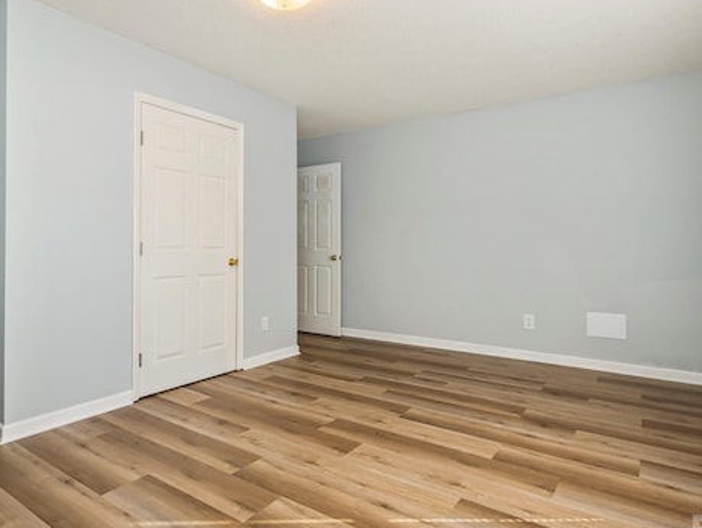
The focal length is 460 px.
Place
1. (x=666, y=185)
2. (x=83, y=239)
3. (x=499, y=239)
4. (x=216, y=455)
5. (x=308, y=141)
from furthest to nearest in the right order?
1. (x=308, y=141)
2. (x=499, y=239)
3. (x=666, y=185)
4. (x=83, y=239)
5. (x=216, y=455)

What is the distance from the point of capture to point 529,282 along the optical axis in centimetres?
442

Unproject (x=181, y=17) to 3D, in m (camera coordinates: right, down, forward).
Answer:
(-1.08, -1.57, 2.83)

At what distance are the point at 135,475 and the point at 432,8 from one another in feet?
9.84

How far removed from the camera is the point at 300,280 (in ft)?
20.0

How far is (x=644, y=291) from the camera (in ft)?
12.7

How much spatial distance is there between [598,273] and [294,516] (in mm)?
3415

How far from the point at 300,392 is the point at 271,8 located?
2650 mm

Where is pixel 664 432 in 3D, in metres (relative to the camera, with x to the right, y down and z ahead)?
(1.86, 0.99, 2.72)

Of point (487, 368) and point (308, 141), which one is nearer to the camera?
point (487, 368)

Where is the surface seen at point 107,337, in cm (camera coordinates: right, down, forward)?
(-163, 48, 313)

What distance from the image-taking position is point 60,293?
2.86 m

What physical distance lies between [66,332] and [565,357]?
403cm

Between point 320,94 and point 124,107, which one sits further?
point 320,94

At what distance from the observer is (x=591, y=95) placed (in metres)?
4.04

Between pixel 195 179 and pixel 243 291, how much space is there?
1.08 m

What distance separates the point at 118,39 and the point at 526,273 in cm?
395

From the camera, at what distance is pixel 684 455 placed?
7.92 feet

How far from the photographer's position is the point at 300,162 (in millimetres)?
6166

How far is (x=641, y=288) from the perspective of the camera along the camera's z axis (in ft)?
12.8

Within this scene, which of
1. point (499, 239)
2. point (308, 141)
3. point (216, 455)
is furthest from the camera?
point (308, 141)

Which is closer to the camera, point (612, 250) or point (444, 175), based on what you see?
point (612, 250)

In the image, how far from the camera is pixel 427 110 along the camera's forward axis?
476cm
